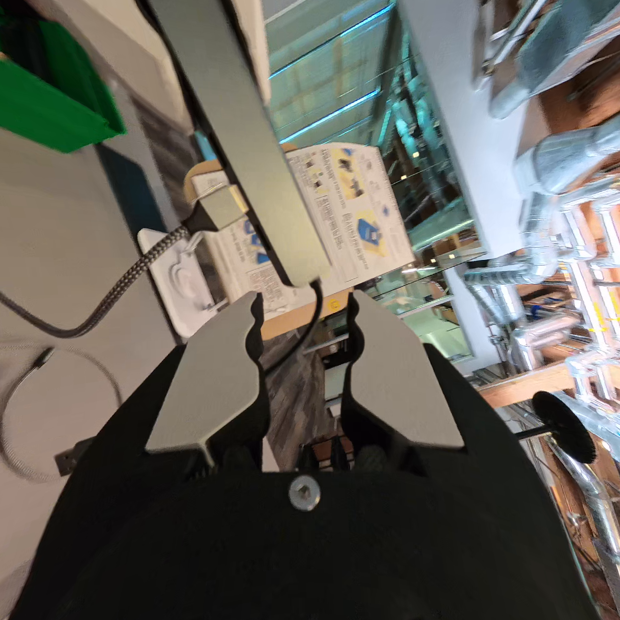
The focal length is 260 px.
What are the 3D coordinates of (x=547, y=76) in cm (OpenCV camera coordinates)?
(157.3, -155.2, 176.8)

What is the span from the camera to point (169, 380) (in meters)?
0.078

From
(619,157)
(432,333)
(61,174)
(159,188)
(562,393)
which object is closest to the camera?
(61,174)

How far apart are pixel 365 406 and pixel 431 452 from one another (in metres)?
0.018

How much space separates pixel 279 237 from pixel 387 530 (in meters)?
0.103

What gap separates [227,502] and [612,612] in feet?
24.603

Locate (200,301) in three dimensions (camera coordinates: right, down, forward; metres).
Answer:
(-0.253, -0.019, 0.598)

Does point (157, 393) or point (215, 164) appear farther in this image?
point (215, 164)

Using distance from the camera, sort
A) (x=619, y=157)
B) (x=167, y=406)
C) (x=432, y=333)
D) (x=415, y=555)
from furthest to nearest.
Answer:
(x=432, y=333) → (x=619, y=157) → (x=167, y=406) → (x=415, y=555)

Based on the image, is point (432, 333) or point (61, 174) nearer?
point (61, 174)

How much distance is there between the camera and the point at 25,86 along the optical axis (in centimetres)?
28.2

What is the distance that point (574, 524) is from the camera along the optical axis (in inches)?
144.04

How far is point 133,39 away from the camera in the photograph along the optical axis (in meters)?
0.083

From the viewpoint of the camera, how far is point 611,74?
2025 mm

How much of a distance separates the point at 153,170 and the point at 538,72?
8.558ft

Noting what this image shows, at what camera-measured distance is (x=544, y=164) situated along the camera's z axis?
6.880 feet

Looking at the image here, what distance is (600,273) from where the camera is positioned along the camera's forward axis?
228.6 centimetres

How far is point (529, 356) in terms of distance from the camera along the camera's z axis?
2.800 m

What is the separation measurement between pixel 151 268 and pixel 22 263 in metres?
0.196

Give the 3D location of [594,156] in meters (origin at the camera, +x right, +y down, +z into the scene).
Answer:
(1.906, -1.029, 1.789)

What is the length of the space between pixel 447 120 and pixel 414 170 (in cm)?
271.1

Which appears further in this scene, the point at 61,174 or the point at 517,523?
the point at 61,174

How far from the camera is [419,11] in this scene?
2.372 m
